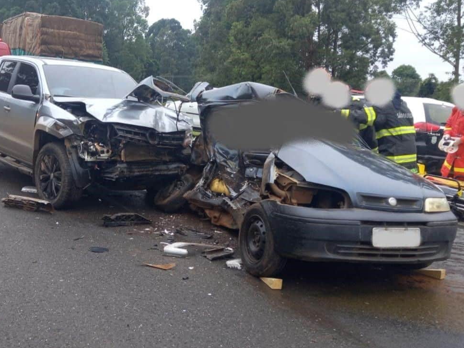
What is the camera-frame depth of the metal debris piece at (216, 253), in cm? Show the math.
Edge pixels: (203, 256), (234, 252)
Real size across the line of sight ≈ 29.2 cm
Size in pixels = √((234 - 203)² + (256 - 252)²) = 31 px
Focal length ≈ 570 px
Distance from the camera = focal length · real size / size in pixels = 570 · 29.2 / 31 = 536.9 cm
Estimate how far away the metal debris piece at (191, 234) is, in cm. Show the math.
Edge pixels: (175, 232), (213, 236)
Real size across the line of sight ≈ 40.2 cm
Size in pixels = √((213 - 175)² + (236 - 232)²) = 38 px
Distance from the camera = focal length · real size / size in pixels = 570 · 40.2 / 38 = 603.0 cm
